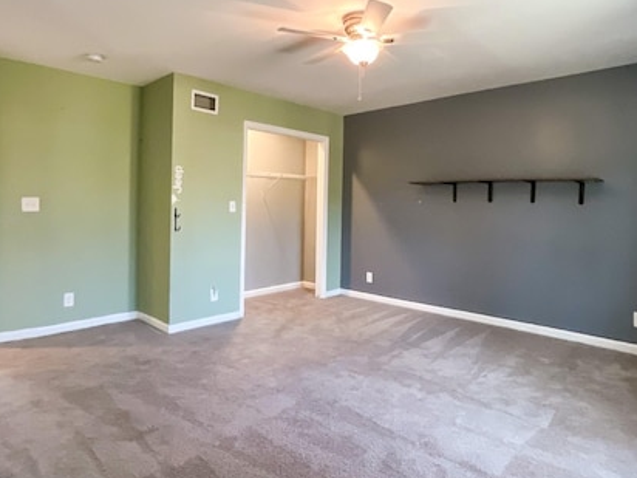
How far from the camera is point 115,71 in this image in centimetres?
408

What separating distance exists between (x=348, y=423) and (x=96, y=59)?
11.7ft

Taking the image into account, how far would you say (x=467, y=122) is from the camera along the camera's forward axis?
4.71 m

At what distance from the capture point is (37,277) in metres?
4.13

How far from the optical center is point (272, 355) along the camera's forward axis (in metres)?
3.72

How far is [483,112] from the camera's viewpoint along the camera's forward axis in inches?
180

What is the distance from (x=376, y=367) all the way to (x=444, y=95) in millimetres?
3158

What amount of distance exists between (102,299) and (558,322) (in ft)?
15.1

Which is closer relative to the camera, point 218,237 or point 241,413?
point 241,413

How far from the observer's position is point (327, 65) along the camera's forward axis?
12.1ft

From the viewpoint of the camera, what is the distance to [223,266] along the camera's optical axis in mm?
4690

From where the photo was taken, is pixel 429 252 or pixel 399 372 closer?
pixel 399 372

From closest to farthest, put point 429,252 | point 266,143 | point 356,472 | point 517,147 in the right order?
1. point 356,472
2. point 517,147
3. point 429,252
4. point 266,143

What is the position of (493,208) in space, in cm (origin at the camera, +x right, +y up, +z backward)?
(193, 35, -460)

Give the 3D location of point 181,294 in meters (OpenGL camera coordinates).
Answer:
(-1.35, -0.53, -4.34)

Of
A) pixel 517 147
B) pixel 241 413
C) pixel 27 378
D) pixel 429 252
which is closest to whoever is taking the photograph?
pixel 241 413

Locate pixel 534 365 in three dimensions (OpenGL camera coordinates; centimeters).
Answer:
(175, -101, -350)

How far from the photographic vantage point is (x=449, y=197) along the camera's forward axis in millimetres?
4956

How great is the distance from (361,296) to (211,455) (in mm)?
3810

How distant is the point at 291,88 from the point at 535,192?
9.17ft

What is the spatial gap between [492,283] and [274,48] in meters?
3.30

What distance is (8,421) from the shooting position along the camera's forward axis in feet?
8.57

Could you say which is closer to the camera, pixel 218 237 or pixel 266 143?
pixel 218 237
